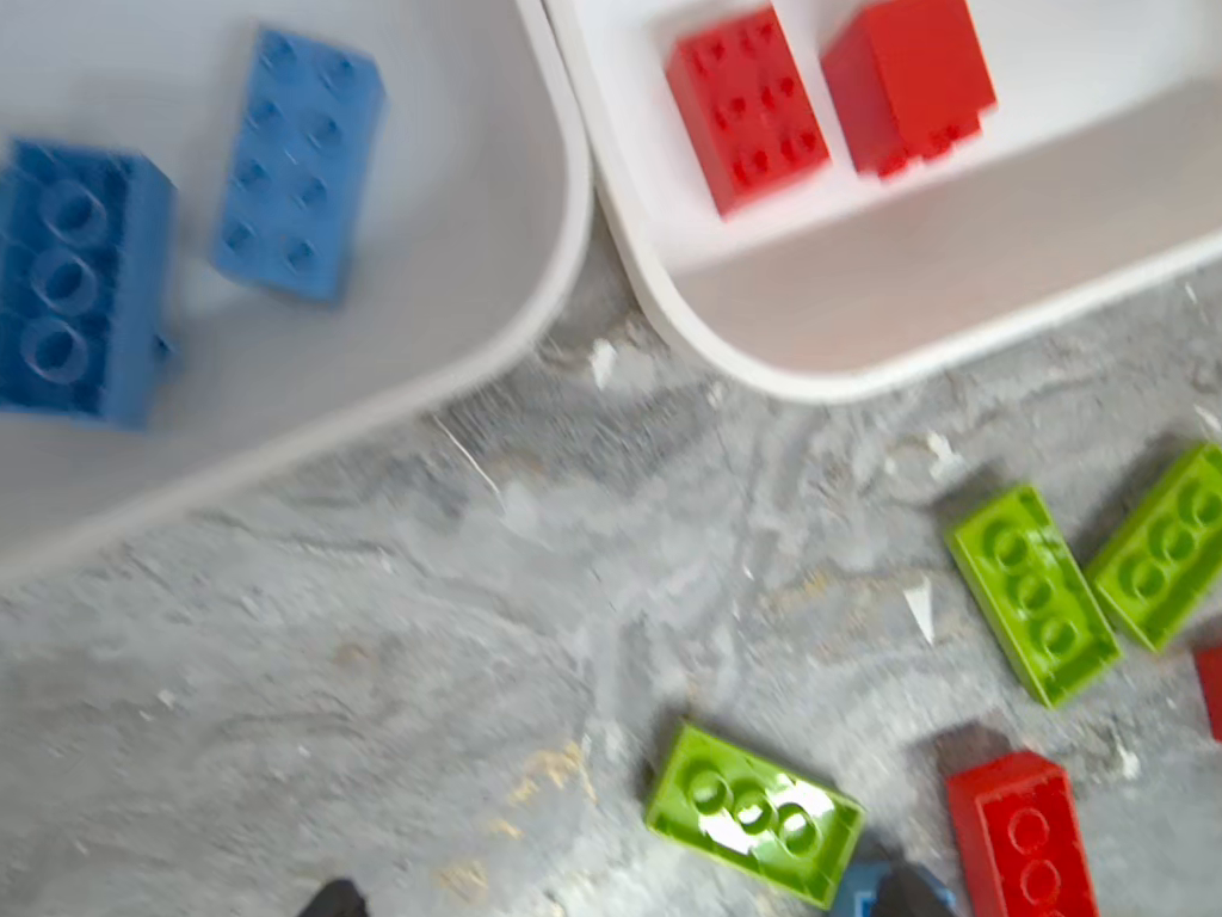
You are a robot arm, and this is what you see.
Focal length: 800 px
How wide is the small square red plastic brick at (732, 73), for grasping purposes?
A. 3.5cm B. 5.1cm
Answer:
A
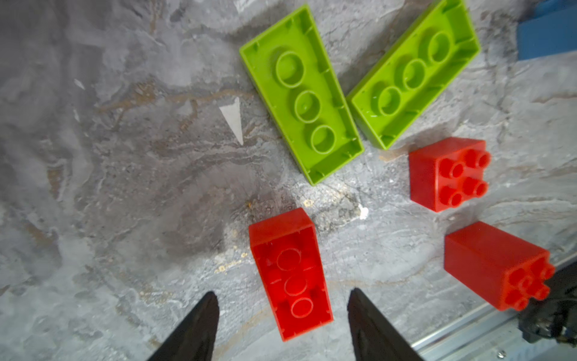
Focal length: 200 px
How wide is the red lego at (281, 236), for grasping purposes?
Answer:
3.1cm
